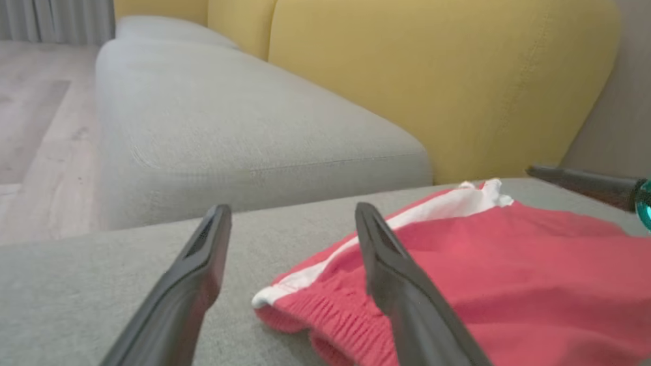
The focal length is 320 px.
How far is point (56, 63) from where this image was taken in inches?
75.16

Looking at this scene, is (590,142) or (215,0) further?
(215,0)

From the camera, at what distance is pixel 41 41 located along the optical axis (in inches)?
95.88

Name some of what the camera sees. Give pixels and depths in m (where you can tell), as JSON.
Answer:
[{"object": "red fabric", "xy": [526, 278]}, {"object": "yellow backrest", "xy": [435, 56], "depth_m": 0.700}]

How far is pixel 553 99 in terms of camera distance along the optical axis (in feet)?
2.041

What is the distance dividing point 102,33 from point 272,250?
3437 millimetres

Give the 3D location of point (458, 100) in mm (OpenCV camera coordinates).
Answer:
(262, -164, 661)

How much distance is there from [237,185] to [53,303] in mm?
273

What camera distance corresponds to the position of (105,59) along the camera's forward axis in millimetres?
874

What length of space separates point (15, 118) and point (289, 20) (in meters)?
1.168

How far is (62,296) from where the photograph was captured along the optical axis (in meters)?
0.149

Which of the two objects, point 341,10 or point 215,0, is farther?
point 215,0

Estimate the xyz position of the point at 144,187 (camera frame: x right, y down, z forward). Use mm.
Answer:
(-225, 6, 374)

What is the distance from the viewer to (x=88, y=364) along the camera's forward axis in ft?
0.399

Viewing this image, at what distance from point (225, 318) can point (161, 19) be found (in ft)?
7.619

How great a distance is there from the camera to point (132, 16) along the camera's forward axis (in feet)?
6.354

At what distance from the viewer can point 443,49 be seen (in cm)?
68.4

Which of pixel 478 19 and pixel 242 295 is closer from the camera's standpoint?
pixel 242 295
